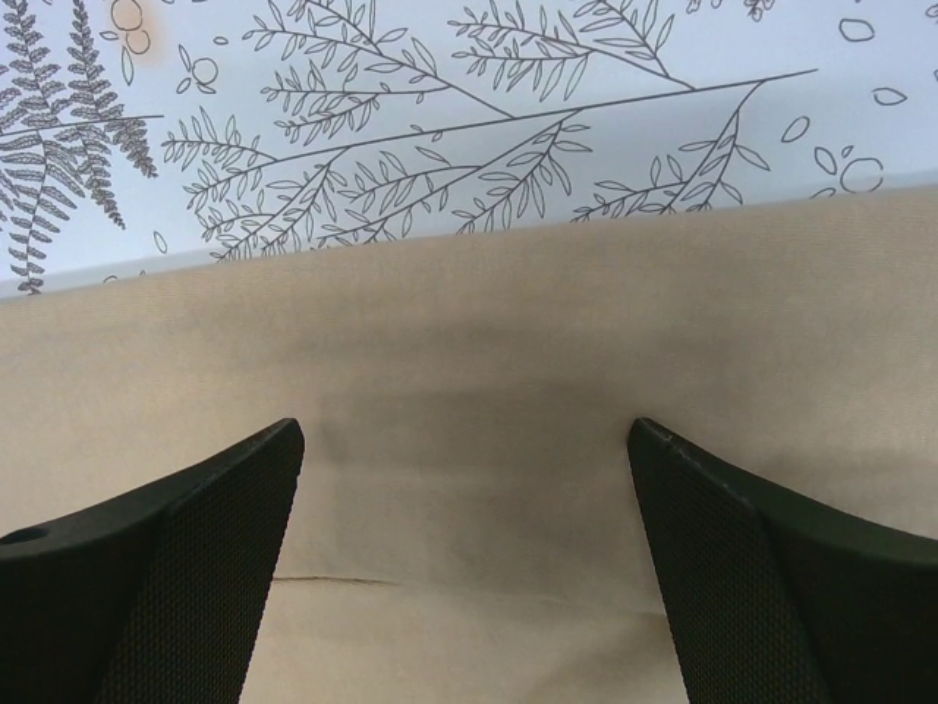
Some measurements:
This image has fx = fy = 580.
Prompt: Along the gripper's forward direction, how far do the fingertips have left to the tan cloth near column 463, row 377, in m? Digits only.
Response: 0.016

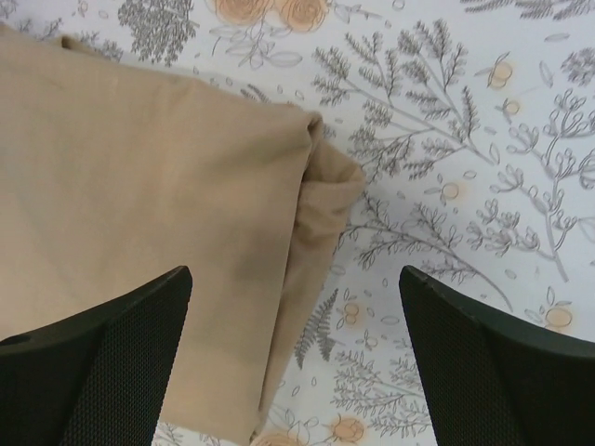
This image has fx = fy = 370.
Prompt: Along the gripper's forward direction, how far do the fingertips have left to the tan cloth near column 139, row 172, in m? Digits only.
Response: 0.087

